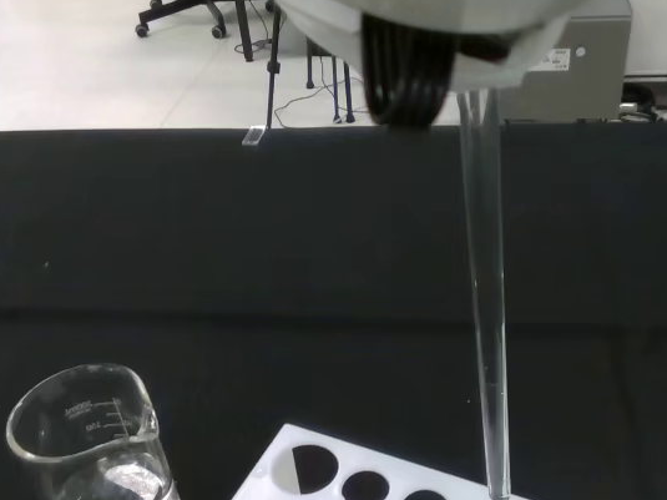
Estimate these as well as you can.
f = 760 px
[request] How far does the camera sit from point (458, 181) in cm? No need to be exact. Spell it out.
[reply] Seventy-four centimetres
[request] How much more distant from the viewpoint is point (172, 57) than point (153, 117) in cm? No need to be exact. Spell it out.
[reply] Forty-six centimetres
[request] Is point (101, 373) further back in the scene than point (170, 424)? Answer yes or no.
[reply] No
[request] Estimate how far from the lens point (232, 377) is. Answer in cm. No need to be exact. Spell it out.
[reply] Fifty-four centimetres
[request] How far apart, point to point, are point (458, 181) and point (232, 377) in cm? No need to be exact. Spell it out.
[reply] Thirty-two centimetres
[request] Say the depth of point (656, 358). Answer in cm. No need to be exact. Spell it out.
[reply] Fifty-one centimetres
[request] Quick check: how far is point (101, 373) from point (153, 117) in cm? No need to be exact. Spell it out.
[reply] Two hundred thirty-four centimetres
